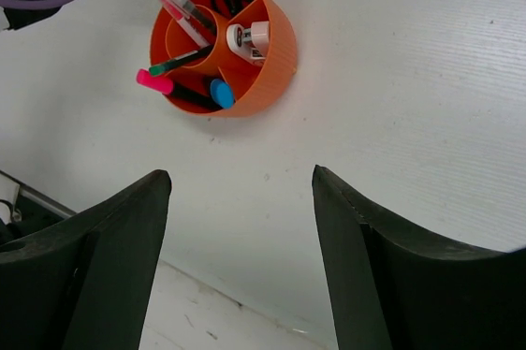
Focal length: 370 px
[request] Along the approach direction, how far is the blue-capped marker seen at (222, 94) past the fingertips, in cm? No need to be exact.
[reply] 17 cm
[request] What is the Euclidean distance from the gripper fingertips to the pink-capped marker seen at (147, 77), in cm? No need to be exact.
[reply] 25 cm
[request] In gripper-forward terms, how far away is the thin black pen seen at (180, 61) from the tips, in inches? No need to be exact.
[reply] 8 in
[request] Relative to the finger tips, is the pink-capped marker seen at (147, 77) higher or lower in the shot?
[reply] higher
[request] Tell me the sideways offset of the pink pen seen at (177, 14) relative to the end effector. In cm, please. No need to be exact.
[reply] left 7 cm
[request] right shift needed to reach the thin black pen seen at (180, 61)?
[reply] no
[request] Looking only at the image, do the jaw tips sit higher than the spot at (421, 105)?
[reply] no
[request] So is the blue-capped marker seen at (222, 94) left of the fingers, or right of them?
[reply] left
